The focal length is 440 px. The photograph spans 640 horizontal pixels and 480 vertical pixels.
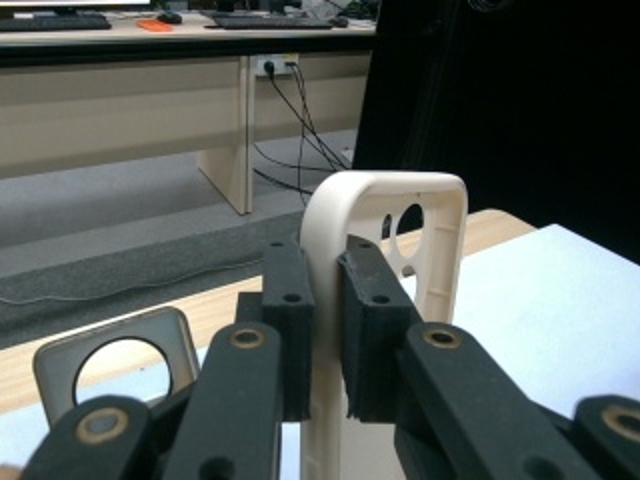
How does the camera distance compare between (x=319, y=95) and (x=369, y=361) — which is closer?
(x=369, y=361)

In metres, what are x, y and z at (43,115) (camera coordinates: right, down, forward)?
(-0.885, -0.400, 1.304)

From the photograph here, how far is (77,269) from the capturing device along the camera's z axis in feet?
4.883

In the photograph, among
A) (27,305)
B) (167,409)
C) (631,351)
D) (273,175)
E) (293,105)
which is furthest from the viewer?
(273,175)

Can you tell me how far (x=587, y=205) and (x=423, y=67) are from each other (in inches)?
24.90

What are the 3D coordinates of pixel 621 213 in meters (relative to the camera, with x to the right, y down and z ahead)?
(0.697, -0.063, 1.071)

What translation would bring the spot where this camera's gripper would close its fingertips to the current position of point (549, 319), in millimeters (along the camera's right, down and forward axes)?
(243, 77, 370)

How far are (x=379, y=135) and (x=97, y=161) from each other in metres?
1.003

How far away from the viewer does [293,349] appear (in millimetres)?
81

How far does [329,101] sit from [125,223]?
98.7 cm

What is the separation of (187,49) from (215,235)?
0.740 m

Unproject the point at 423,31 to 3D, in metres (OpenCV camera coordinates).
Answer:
(0.313, -0.643, 1.363)

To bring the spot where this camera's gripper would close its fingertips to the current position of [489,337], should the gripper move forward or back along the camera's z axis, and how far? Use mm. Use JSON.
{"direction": "forward", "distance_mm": 339}

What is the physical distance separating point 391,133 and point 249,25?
0.641 m

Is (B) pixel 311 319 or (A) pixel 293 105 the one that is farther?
(A) pixel 293 105

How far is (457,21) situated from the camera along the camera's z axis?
1.279m

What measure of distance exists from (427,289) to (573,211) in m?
1.150

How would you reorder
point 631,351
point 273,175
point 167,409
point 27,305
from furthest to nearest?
1. point 273,175
2. point 27,305
3. point 631,351
4. point 167,409

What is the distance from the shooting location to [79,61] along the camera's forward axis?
1.126 meters

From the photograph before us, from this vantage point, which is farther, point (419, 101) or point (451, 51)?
point (419, 101)

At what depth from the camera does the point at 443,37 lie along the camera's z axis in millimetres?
1334

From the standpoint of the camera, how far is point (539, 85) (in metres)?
1.174

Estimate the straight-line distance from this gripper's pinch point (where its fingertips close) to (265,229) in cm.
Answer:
171.8

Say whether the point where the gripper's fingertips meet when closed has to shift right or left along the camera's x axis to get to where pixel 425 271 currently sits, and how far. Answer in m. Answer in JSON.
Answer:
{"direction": "right", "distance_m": 0.045}

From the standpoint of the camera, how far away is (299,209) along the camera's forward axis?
6.479ft

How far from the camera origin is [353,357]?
8.5cm

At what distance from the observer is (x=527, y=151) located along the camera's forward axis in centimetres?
124.4
